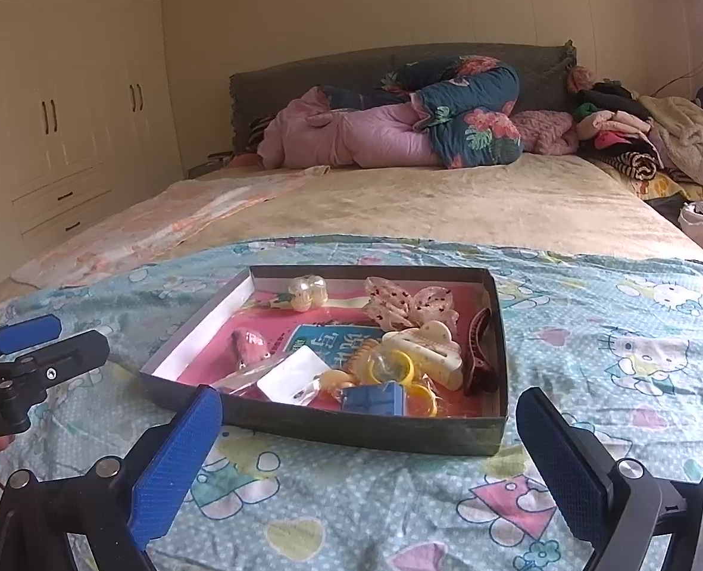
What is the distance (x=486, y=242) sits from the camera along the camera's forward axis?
0.560 m

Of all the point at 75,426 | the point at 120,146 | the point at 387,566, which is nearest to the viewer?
the point at 387,566

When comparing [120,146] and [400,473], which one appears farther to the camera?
[120,146]

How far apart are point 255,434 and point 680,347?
0.408 meters

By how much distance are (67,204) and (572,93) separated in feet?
9.992

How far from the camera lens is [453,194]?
2.731 ft

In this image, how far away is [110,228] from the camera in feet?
3.548

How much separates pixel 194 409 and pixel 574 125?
6.180 ft

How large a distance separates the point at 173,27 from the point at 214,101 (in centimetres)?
86.9

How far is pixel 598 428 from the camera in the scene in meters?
0.203

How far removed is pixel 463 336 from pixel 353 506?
0.200 metres

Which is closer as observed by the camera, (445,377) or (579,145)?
(445,377)

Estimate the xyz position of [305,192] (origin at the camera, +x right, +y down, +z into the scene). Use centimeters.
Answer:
(-13.3, -26.4, 101.6)

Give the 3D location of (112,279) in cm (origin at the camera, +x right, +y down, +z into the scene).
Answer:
(-45.0, -1.2, 58.1)

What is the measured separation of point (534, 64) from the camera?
1.565 m

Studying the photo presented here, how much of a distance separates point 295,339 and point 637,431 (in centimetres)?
32.3

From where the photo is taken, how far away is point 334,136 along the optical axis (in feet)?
4.332

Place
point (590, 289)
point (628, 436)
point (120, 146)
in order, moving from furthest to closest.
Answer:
1. point (120, 146)
2. point (590, 289)
3. point (628, 436)

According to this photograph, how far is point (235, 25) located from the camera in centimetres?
209.7

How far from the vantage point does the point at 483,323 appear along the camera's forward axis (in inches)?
12.57

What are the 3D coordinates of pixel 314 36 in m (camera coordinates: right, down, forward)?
(-0.265, -1.657, 2.022)

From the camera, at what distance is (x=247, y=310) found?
0.437 metres

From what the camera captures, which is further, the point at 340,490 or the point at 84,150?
the point at 84,150
